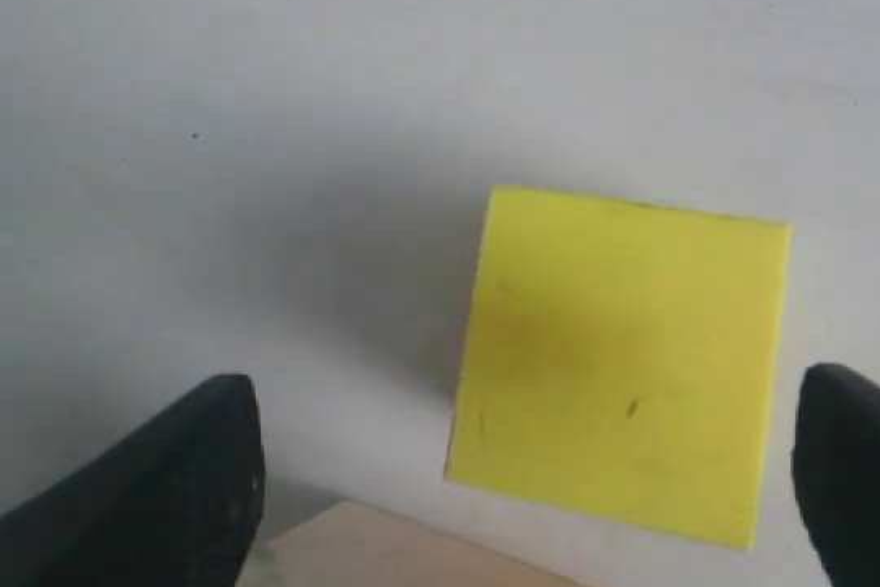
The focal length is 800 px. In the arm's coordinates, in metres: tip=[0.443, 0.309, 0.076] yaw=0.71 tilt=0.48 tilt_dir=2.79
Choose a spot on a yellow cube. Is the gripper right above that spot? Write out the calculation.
Yellow cube: at (613, 398)
Spot straight below the gripper: (569, 389)
Error right in the image: about 0.009 m
Error up in the image: about -0.001 m
Image right, in the arm's axes = (cos(yaw), sin(yaw)) = (cos(0.71), sin(0.71)) = (0.758, 0.652)
Image up, in the arm's axes = (-sin(yaw), cos(yaw)) = (-0.652, 0.758)
Move = error right * image right + error up * image up = 0.009 * (0.758, 0.652) + (-0.001) * (-0.652, 0.758) = (0.007, 0.005) m
Goal = tip + move = (0.443, 0.309) + (0.007, 0.005) = (0.450, 0.314) m
Length of the move = sqrt(0.007^2 + 0.005^2) = 0.009 m
Lined up (within 0.02 m)? 0.009 < 0.02, so yes
